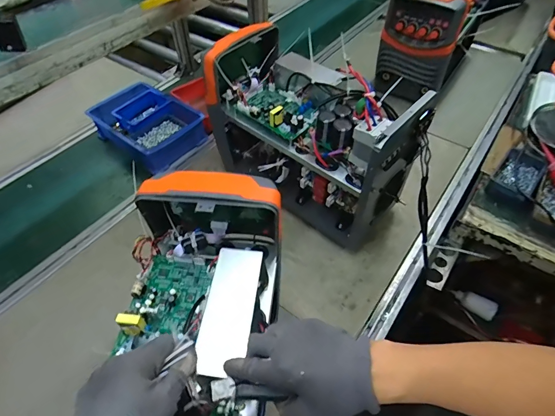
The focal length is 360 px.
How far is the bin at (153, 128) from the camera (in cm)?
103.1
